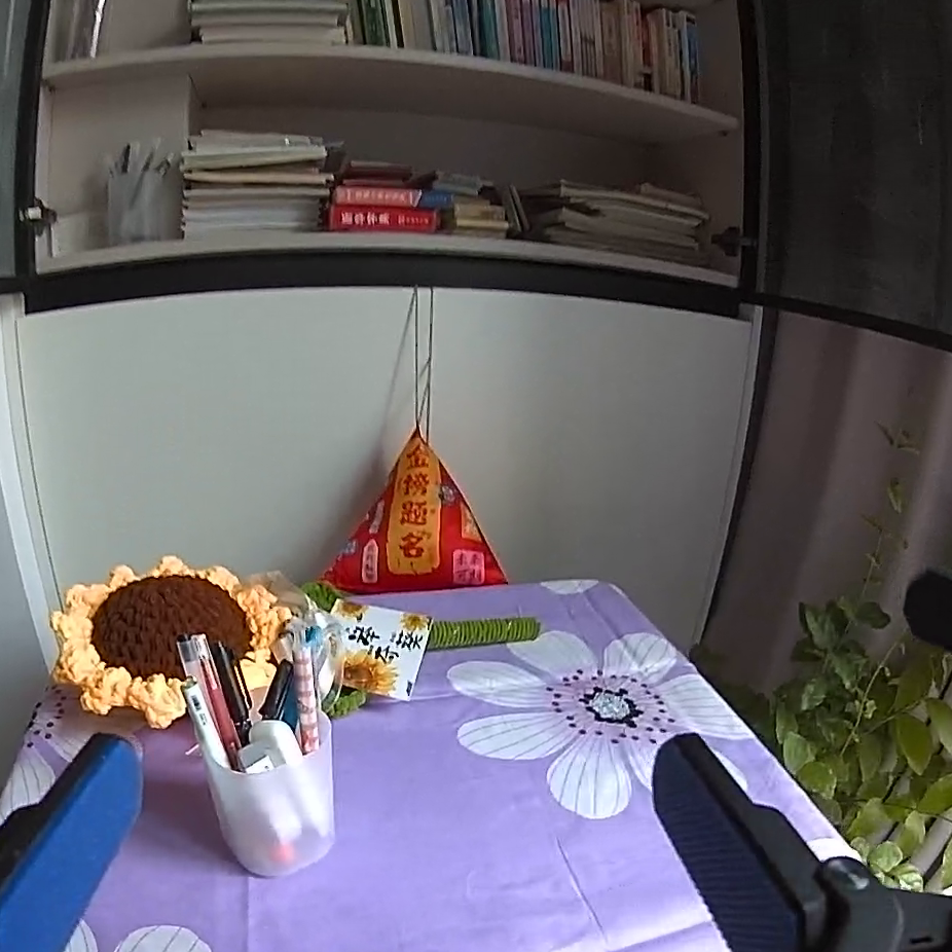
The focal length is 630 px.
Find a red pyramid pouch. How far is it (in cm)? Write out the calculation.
Position in the image: (417, 528)
Edge pixels: (377, 503), (506, 580)
Size in pixels = sqrt((506 - 377)^2 + (580 - 503)^2) = 150 px
Actual size: about 17.7 cm
Distance = focal length * actual size / size in pixels = 630 * 17.7 / 150 = 74.3 cm
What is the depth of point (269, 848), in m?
0.33
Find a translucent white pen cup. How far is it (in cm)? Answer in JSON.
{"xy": [278, 804], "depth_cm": 31.3}
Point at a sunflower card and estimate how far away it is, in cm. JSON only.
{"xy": [387, 651], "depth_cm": 52.1}
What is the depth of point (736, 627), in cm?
103.5
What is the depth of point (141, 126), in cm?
62.6
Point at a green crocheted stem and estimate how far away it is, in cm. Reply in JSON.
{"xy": [484, 631], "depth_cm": 57.3}
